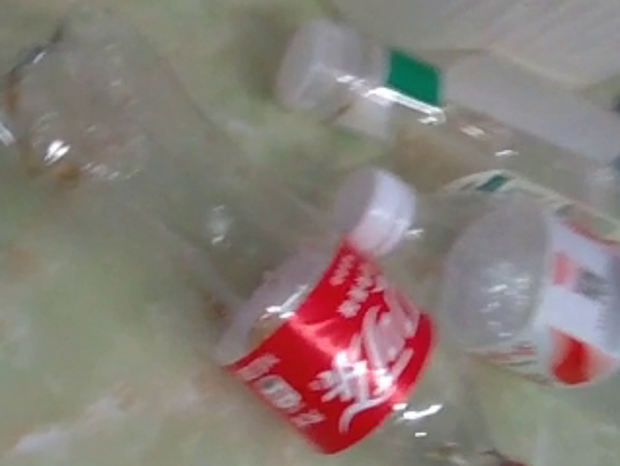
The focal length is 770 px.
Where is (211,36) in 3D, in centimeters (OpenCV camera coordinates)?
(-4.2, -8.5, 32.2)

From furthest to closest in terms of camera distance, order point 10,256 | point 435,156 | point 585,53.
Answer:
point 435,156 > point 585,53 > point 10,256

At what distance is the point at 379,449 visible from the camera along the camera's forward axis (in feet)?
0.888

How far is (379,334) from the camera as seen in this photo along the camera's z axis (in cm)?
24.8

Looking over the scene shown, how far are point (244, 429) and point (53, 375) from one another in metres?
0.072

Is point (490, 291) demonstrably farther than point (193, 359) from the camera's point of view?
Yes

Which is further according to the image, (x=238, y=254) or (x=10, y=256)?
(x=238, y=254)

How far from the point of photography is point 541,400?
365 mm

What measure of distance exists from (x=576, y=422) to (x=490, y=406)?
0.174 ft

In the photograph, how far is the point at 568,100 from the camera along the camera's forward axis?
360 millimetres

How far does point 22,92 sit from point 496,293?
0.628 ft

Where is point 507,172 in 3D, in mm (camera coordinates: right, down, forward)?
(81, -25, 319)

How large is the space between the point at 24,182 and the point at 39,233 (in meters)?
0.019

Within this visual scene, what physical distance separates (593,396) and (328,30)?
20.2cm

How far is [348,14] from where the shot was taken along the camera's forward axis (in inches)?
13.80

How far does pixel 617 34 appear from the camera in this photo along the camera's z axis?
0.290m

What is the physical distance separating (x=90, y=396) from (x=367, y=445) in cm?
9.3

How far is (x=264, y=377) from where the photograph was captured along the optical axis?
0.247 metres

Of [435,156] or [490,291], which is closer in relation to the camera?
[490,291]

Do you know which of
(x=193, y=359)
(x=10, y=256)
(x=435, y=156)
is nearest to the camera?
(x=10, y=256)

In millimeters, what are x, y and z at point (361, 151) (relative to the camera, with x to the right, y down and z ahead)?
(23, -38, 350)

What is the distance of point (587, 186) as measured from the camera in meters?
0.351

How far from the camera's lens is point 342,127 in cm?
34.3
